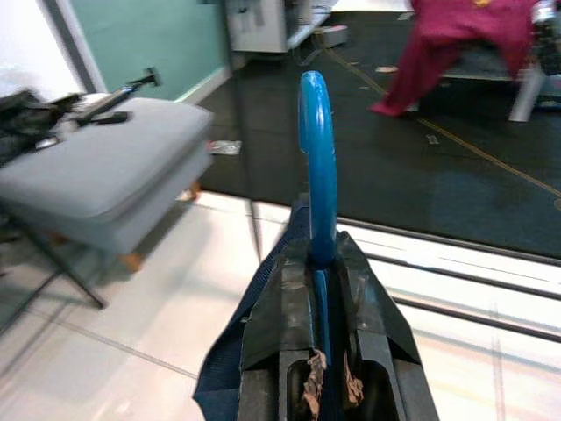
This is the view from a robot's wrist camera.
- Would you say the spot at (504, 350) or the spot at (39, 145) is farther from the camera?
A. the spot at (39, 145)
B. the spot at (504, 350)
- A
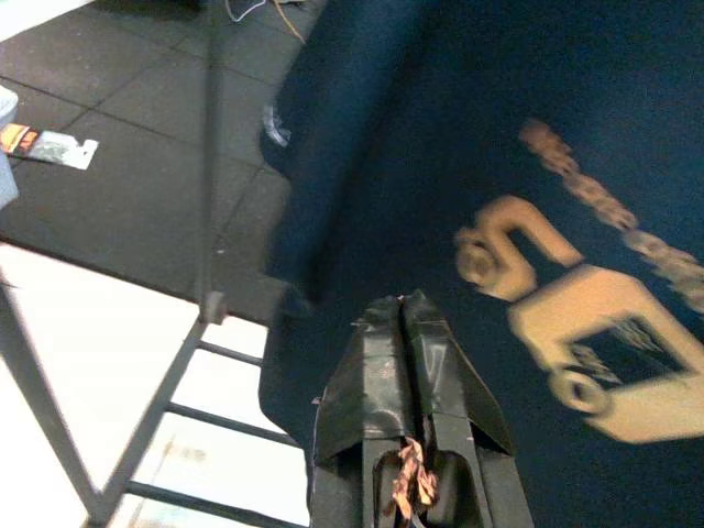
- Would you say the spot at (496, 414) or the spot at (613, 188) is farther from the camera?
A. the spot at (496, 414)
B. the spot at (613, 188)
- B
